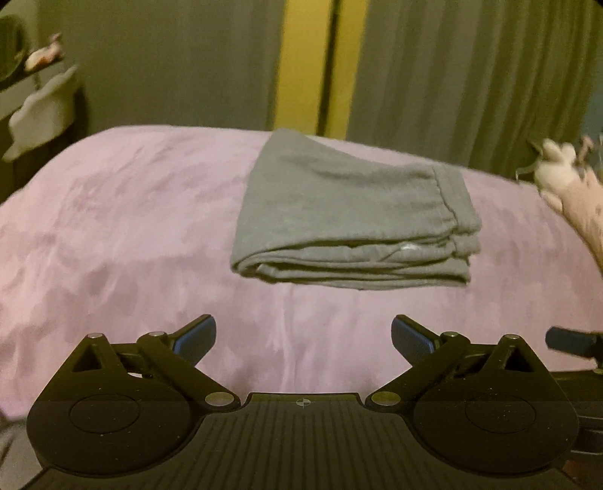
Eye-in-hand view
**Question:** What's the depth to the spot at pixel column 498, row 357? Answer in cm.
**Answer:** It's about 6.9 centimeters away.

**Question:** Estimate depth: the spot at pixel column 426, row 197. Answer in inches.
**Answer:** I'd estimate 14.6 inches.

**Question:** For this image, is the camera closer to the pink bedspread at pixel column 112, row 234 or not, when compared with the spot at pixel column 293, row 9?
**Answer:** yes

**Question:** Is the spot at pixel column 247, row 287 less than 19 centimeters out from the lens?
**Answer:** no

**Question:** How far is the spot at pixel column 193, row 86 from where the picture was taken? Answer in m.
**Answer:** That's 1.064 meters.

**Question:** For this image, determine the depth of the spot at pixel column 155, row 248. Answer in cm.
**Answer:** That's 32.5 centimeters.

